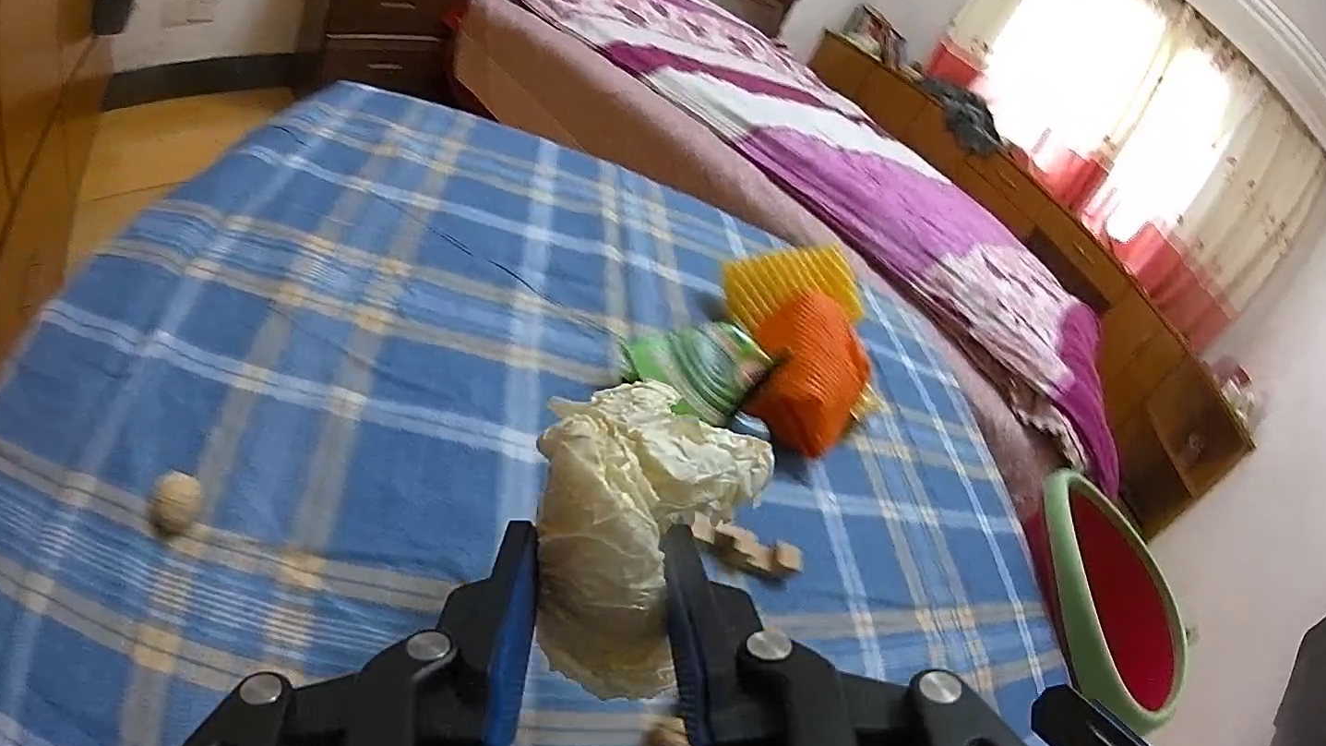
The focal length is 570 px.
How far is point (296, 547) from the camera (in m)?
0.15
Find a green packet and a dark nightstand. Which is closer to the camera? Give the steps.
Green packet: pixel (713, 364), depth ≈ 25.2 cm
Dark nightstand: pixel (375, 27), depth ≈ 122.4 cm
Depths: 25.2 < 122.4
Closer to the camera: green packet
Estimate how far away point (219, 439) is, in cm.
15.9
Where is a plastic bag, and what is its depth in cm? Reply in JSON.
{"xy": [631, 468], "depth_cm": 11.2}
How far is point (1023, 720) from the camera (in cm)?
20.6
